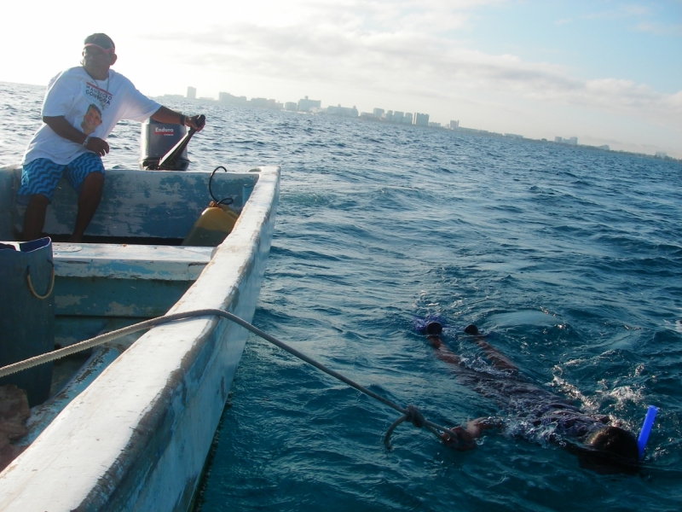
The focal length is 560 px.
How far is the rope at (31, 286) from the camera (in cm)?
231.0
